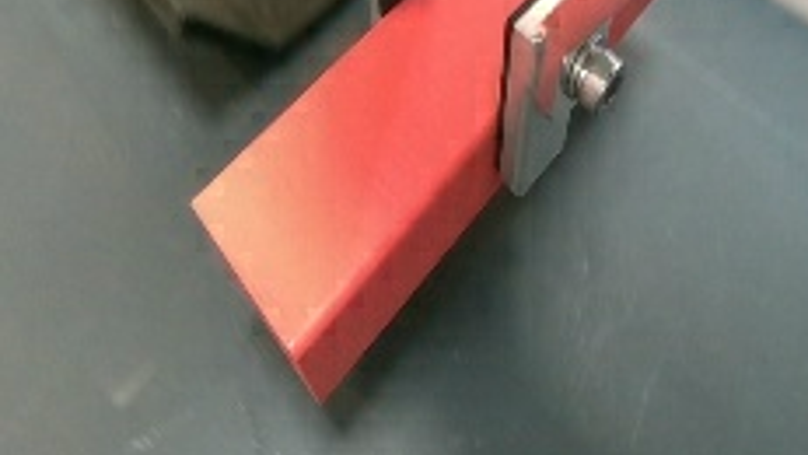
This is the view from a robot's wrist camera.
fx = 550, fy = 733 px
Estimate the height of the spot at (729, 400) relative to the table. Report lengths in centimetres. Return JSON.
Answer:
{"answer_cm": 0.0}
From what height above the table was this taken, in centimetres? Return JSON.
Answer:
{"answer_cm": 14.7}
